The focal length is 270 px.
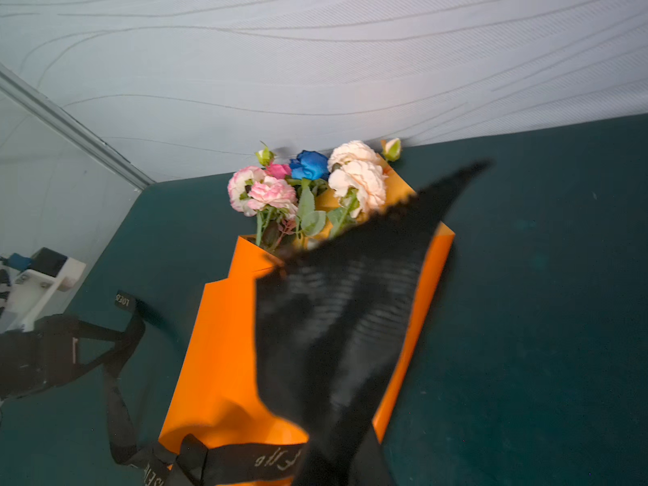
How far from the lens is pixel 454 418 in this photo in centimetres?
23.7

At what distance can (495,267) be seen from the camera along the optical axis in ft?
0.930

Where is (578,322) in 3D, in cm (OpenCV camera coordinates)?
(22.7, 6.6, 23.2)

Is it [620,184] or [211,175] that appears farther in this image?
[211,175]

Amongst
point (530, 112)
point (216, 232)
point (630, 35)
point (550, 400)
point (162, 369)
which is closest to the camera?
point (550, 400)

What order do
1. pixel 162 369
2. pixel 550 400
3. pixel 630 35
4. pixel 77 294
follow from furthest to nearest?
pixel 77 294 → pixel 162 369 → pixel 630 35 → pixel 550 400

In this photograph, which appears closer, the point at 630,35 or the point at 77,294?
the point at 630,35

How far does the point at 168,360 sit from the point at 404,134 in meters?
0.475

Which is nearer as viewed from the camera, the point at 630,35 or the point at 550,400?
the point at 550,400

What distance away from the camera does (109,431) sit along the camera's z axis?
345 millimetres

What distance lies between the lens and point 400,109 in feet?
1.265

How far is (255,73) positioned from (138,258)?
0.429 meters

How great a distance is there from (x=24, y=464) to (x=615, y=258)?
2.591 ft

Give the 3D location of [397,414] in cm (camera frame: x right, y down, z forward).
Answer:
(7.0, 15.2, 25.7)

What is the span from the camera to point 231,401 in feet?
1.092

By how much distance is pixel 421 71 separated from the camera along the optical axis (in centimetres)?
33.5

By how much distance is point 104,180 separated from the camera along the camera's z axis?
2.237ft

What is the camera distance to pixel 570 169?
30.0cm

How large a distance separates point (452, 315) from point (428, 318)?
0.025 metres

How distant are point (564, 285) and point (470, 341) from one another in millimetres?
102

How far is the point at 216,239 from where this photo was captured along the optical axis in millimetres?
508

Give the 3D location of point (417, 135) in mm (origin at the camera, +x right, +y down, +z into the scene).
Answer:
(146, -157, 413)

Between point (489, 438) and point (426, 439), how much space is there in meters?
0.051
